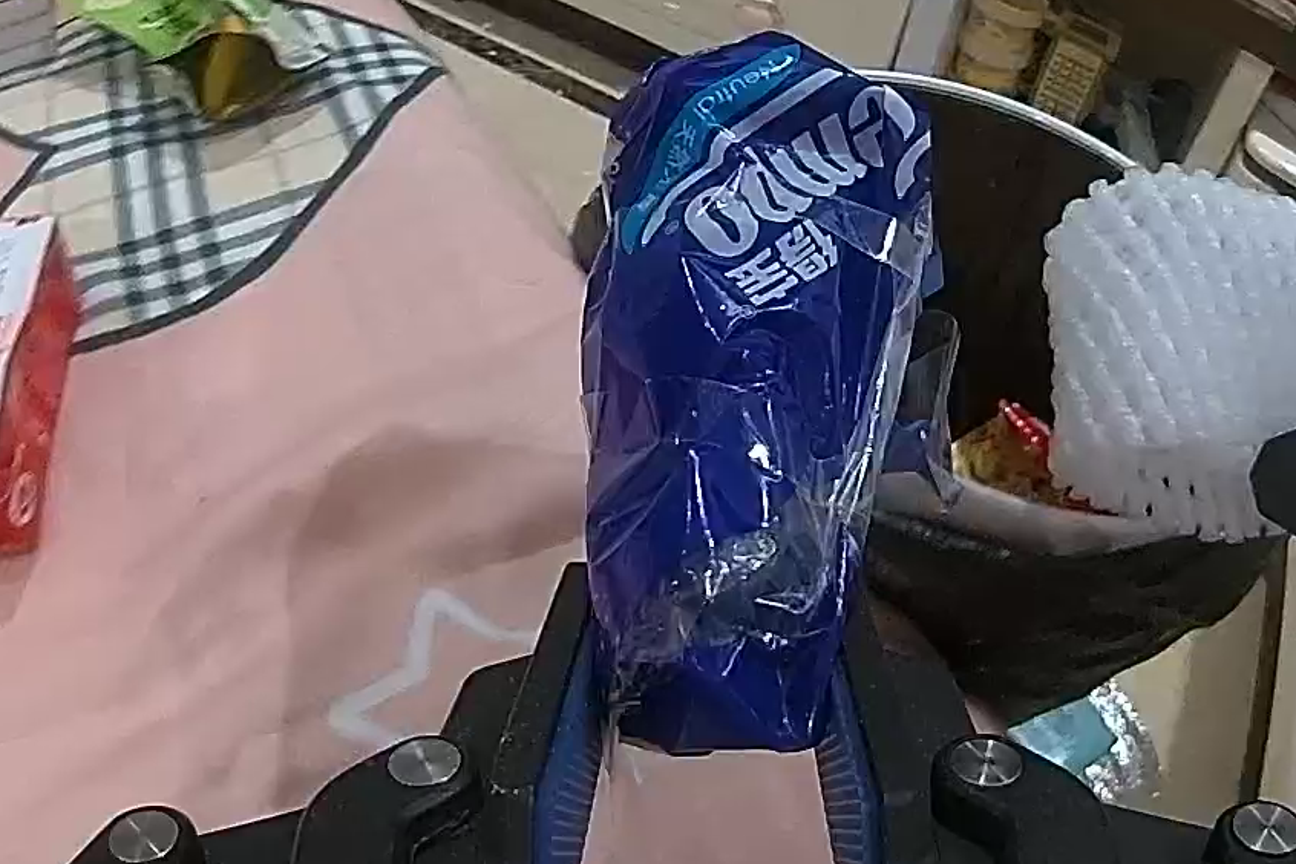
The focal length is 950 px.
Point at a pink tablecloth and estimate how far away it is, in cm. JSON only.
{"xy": [210, 569], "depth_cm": 18.1}
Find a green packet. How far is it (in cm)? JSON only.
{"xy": [187, 25], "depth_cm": 26.9}
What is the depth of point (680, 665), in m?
0.09
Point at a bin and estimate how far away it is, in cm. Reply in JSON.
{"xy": [1053, 599], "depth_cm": 19.3}
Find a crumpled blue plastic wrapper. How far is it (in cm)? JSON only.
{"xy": [754, 385], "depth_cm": 10.7}
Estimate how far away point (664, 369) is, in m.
0.11
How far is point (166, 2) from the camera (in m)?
0.29
